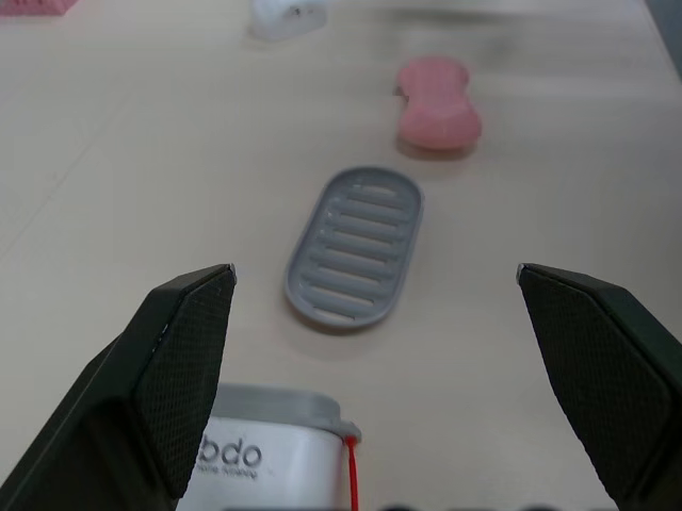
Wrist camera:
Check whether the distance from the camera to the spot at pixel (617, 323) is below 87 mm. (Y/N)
Y

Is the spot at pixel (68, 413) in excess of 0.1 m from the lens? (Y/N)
N

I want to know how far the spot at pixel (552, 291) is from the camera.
8.8 cm

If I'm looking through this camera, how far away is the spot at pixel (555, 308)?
8.7 cm

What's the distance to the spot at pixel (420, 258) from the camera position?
22.5 cm

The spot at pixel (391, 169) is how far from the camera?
25.5 cm

